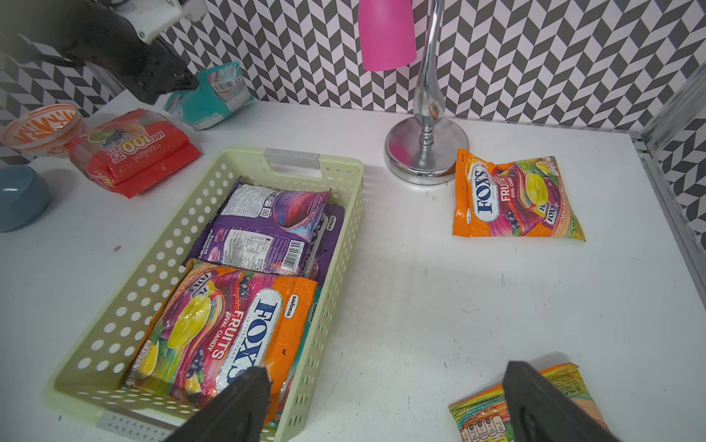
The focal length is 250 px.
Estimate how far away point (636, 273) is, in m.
0.323
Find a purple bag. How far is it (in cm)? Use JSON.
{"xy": [258, 234], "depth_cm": 31.6}
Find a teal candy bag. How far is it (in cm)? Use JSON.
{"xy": [202, 106], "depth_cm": 50.7}
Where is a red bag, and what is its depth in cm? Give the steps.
Pixel: (133, 151)
Edge pixels: (113, 119), (152, 184)
Apparent span = √((152 − 113)² + (184 − 119)²) = 76 px
Physical span ≈ 12.7 cm
Depth = focal length × physical span / apparent span = 250 × 12.7 / 76 = 41.8 cm
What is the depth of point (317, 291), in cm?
30.3
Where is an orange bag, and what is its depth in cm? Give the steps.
Pixel: (511, 198)
Edge pixels: (456, 192), (567, 197)
Apparent span = √((567 − 456)² + (197 − 192)²) = 111 px
Physical span ≈ 15.5 cm
Depth = focal length × physical span / apparent span = 250 × 15.5 / 111 = 34.9 cm
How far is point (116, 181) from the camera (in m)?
0.394
